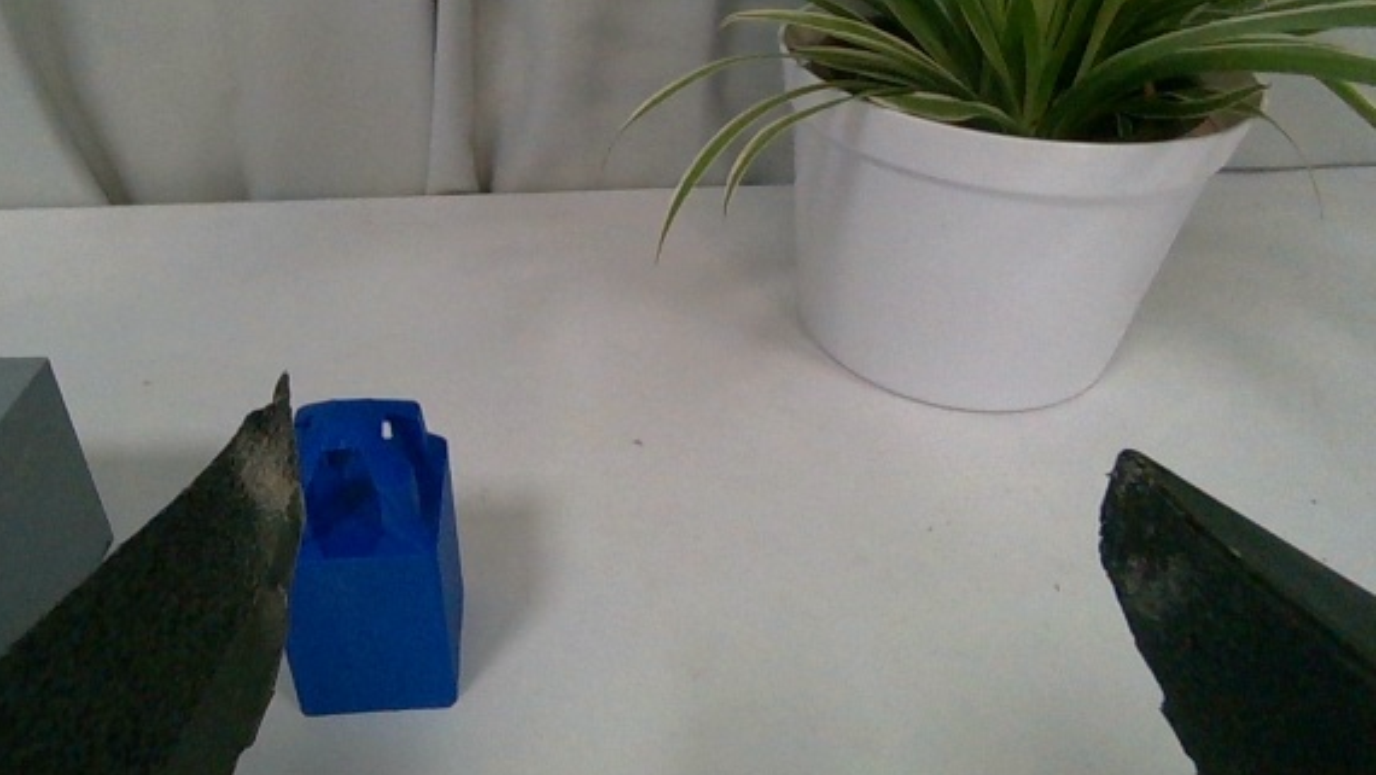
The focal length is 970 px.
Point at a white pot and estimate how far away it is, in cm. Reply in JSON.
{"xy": [976, 266], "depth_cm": 36.2}
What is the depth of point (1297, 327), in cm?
45.5
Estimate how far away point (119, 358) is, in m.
0.44
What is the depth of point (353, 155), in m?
0.56
